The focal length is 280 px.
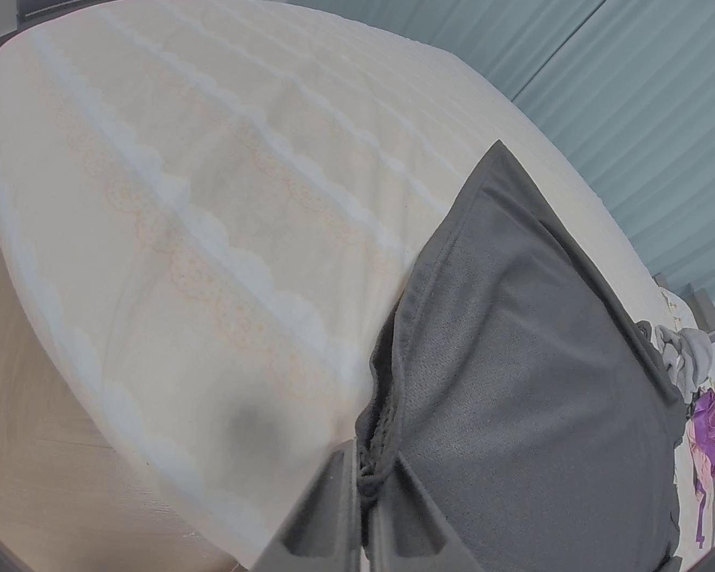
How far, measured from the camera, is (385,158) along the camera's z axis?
0.21m

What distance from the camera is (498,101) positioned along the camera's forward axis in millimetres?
727

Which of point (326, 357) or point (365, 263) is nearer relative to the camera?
point (326, 357)

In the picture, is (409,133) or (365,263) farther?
(409,133)

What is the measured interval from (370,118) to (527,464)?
0.956 feet

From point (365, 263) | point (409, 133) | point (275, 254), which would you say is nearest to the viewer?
point (275, 254)

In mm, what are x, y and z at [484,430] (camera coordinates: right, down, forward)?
(67, 75, 128)

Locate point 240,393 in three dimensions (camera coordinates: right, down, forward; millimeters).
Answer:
(-42, 38, 93)

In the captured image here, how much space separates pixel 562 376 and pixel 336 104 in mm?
292

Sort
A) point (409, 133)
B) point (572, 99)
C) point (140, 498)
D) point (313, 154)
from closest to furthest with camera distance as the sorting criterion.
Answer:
point (140, 498) → point (313, 154) → point (409, 133) → point (572, 99)

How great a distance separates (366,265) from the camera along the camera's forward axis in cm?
14.8

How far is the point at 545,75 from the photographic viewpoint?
1.02 meters

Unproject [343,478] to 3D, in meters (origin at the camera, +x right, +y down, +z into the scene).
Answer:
(-0.004, 0.054, 0.069)

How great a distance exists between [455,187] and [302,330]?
0.20 meters

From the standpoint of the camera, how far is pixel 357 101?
24.5 centimetres

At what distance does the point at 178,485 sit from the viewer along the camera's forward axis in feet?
0.24

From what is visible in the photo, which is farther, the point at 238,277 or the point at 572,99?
the point at 572,99

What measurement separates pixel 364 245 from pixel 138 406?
129 millimetres

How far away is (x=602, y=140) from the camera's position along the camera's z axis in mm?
1032

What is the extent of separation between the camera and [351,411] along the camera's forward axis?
10.6cm

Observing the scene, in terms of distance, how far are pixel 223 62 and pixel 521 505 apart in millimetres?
382

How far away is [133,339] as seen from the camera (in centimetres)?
8.6

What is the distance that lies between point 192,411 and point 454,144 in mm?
346
